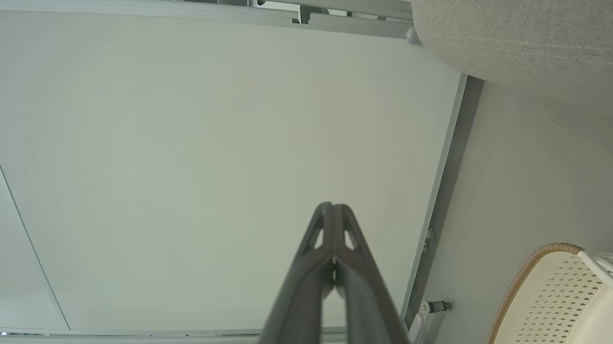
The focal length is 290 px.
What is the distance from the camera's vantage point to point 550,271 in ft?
1.24

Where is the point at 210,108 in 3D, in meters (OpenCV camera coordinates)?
(-0.234, -0.152, 0.730)

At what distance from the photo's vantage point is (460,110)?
2.539 ft

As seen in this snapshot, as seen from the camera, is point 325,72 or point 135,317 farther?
point 135,317

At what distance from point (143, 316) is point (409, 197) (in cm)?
96.2

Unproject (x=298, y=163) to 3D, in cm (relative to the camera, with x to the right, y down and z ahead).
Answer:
(-2.2, -2.2, 79.0)

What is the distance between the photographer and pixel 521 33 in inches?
8.16

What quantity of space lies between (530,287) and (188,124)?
2.520ft

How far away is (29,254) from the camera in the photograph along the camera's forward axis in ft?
2.83

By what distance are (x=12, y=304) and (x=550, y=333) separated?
146.7cm

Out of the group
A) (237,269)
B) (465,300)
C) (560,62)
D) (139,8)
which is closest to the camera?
(560,62)

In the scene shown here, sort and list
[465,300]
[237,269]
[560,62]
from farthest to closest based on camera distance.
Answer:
[237,269], [465,300], [560,62]

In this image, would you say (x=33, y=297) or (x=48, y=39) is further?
(x=33, y=297)

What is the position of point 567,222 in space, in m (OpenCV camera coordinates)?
(0.469, 0.090, 0.481)

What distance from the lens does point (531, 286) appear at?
39.9cm

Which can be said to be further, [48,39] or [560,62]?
[48,39]

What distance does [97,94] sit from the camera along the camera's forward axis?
0.70m

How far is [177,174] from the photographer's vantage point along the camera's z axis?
2.584 feet

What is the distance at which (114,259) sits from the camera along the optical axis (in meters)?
0.88

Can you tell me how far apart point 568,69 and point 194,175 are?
0.78 m

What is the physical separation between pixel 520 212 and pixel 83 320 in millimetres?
1348

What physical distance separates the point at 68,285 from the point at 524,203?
1297mm

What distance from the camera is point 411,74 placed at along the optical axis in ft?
2.33
